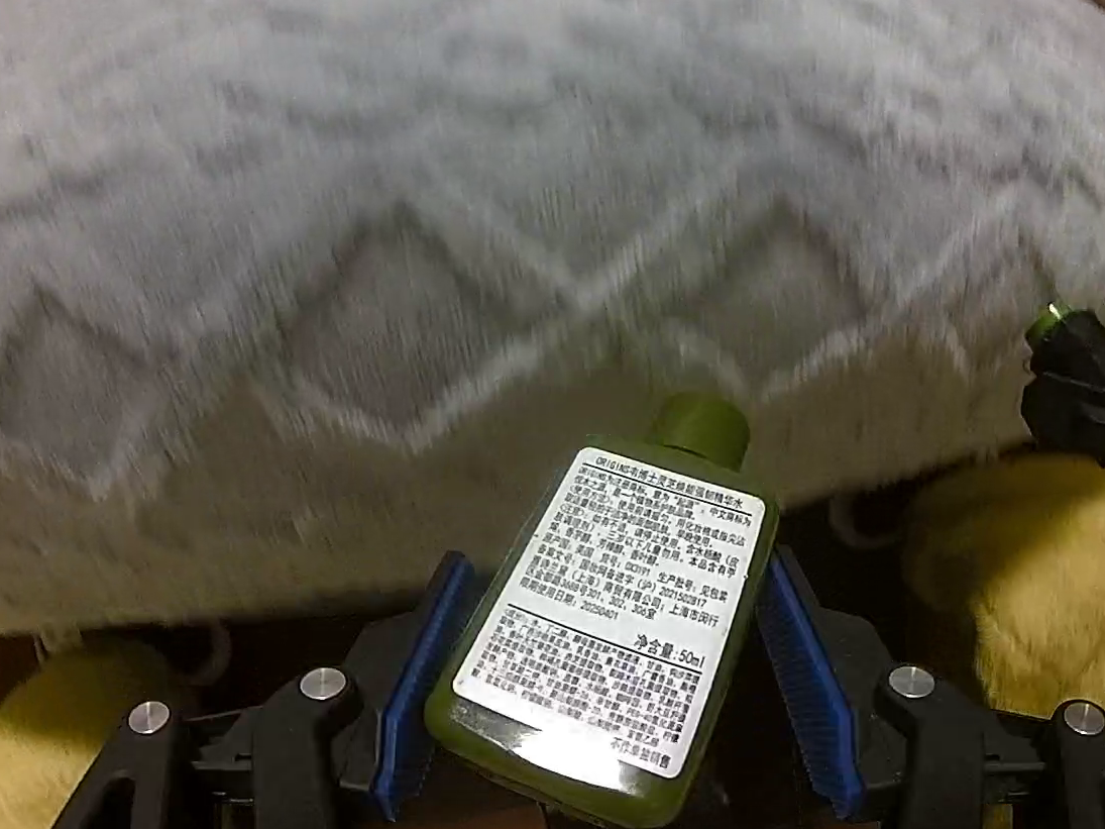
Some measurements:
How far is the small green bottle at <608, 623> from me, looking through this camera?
I'd estimate 0.086 metres.
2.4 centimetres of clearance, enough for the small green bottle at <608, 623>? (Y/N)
N.
